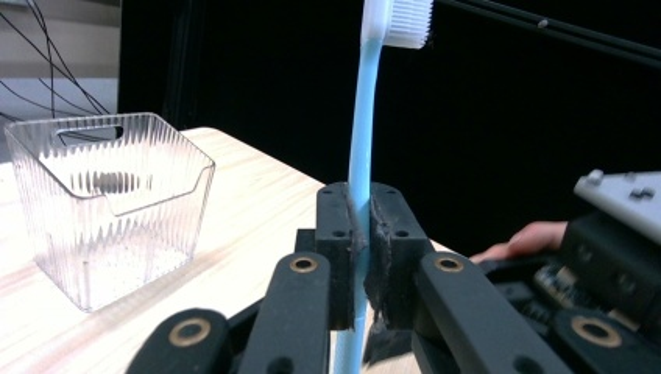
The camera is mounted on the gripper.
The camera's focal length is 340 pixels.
How far does the camera sit from point (61,98) (inches)? Tell me briefly. Roughly 58 in from the viewpoint.
From the camera, how far is point (153,50) (inches)? Tell me briefly. 47 in.
Checking: how far is point (466,64) from my camera right now (inches)? Tell me briefly. The camera is 30 in from point (466,64).
In three-dimensional space, how far apart are point (317,144) and point (61,98) (inches)? Tell me briefly. It's about 50 in.
need distance point (53,144) to point (463,276)
[inches] Tell me briefly. approx 12 in
Please tell me the depth of point (463,276) as seen from the camera. [inches] Tell me briefly. 3 in or so.
How far does the camera sit from point (53,144) (inches)? Tell me briefly. It's roughly 10 in from the lens.
